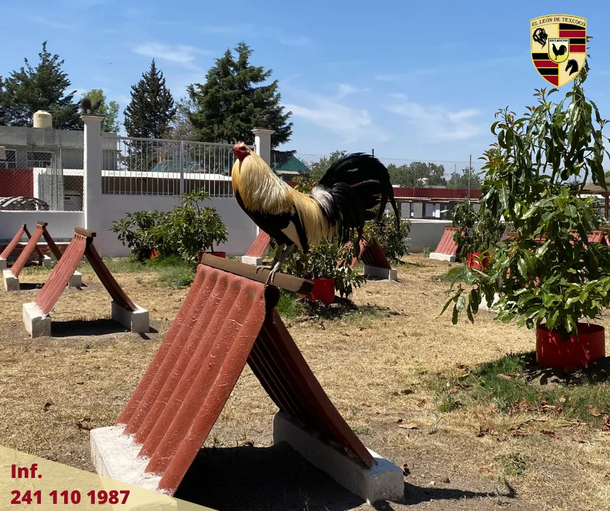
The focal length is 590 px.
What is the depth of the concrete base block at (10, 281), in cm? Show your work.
Opposite edges: (8, 269), (8, 291)
Actual size ≈ 39.3 cm
Size in the image = 291 - 269 = 22 px
Depth = focal length * actual size / size in the image = 590 * 39.3 / 22 = 1054.0 cm
